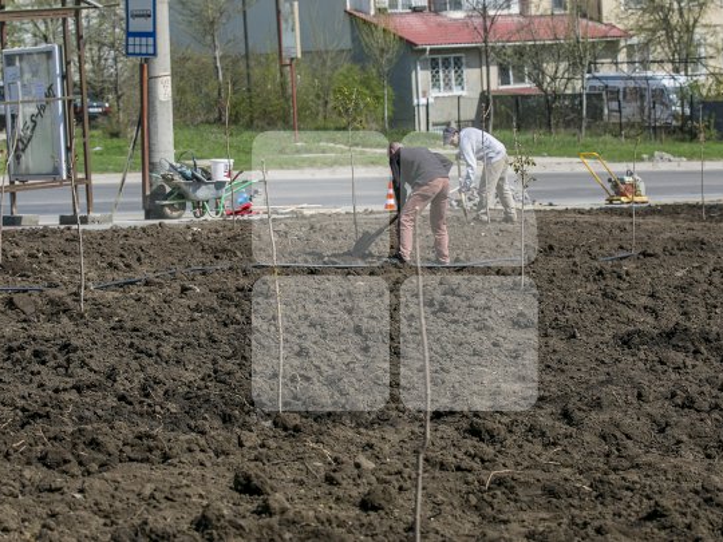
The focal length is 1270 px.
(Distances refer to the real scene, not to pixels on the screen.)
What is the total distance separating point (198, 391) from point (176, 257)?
521 centimetres

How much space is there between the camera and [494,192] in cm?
1558

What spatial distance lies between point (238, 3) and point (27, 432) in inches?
1809

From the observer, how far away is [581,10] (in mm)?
50662

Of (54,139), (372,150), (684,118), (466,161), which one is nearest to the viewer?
(466,161)

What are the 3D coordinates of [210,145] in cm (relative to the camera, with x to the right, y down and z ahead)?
(-375, -313, 3183)

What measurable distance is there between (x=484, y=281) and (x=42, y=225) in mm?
7431

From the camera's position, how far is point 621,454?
22.2 feet

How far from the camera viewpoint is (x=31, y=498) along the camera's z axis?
584 cm

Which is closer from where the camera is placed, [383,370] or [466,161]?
[383,370]

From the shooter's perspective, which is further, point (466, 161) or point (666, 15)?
point (666, 15)

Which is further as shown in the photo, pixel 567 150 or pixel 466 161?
pixel 567 150

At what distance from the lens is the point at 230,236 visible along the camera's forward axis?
14.1m

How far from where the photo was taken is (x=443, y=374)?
832cm

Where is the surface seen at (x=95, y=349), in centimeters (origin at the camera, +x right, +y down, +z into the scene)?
(-183, 54, 882)

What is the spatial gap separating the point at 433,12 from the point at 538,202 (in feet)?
111

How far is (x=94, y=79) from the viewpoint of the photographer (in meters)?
43.7

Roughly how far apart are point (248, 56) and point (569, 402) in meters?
35.7

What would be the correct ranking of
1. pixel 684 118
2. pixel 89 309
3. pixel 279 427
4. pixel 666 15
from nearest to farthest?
pixel 279 427, pixel 89 309, pixel 684 118, pixel 666 15

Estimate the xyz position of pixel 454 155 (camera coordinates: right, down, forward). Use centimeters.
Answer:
(118, -146, 1615)

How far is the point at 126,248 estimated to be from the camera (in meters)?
13.4

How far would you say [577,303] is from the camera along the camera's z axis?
10.5m

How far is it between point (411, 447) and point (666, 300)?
181 inches
